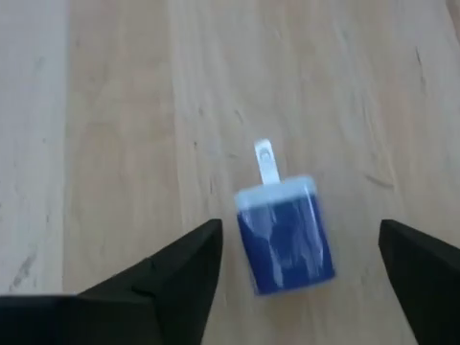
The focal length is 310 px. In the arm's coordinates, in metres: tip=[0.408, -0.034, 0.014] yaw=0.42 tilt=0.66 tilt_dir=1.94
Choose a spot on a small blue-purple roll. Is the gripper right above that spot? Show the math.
Small blue-purple roll: pixel (285, 235)
Where the gripper would land: (300, 229)
Offset right in the image ≈ -0.006 m
Offset up in the image ≈ -0.003 m
Image right, in the arm's axes = (cos(yaw), sin(yaw)) = (cos(0.42), sin(0.42)) = (0.913, 0.408)
Image up, in the arm's axes = (-sin(yaw), cos(yaw)) = (-0.408, 0.913)
Move = offset right × image right + offset up × image up = -0.006 × (0.913, 0.408) + (-0.003) × (-0.408, 0.913) = (-0.004, -0.005) m
Goal = tip + move = (0.408, -0.034) + (-0.004, -0.005) = (0.404, -0.039) m
Length of the move = √((-0.004)² + (-0.005)²) = 0.006 m
Lined up (within 0.02 m)? 0.006 < 0.02, so yes
